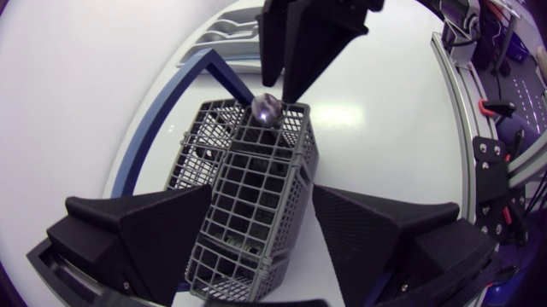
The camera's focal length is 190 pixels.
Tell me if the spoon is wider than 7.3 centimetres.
no
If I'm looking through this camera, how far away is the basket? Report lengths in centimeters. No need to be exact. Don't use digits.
eighteen centimetres
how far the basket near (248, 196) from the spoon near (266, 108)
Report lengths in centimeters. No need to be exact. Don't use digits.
nine centimetres
